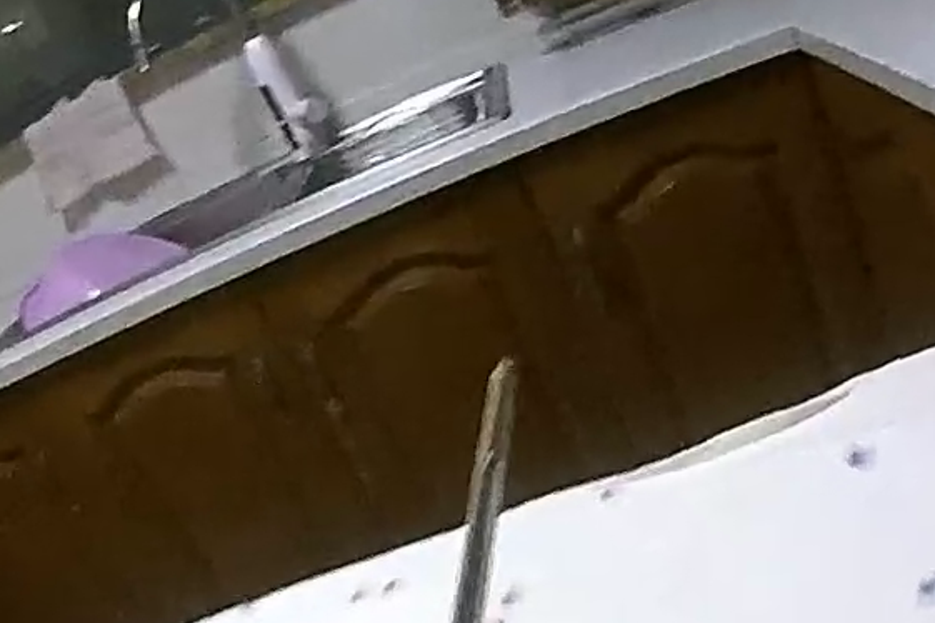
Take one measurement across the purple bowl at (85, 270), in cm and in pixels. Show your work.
Physical size ~ 23.1 cm
Edges: (20, 302), (153, 236)
Apparent size = sqrt((153 - 20)**2 + (302 - 236)**2) = 148 px
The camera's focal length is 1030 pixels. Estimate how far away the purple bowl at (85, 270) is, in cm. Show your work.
Distance from the camera = focal length * physical size / apparent size = 1030 * 23.1 / 148 = 160.8 cm
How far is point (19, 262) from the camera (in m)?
1.838
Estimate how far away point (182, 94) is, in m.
1.657
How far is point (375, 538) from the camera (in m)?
1.385
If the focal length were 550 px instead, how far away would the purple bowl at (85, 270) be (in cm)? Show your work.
Distance from the camera = focal length * physical size / apparent size = 550 * 23.1 / 148 = 85.8 cm
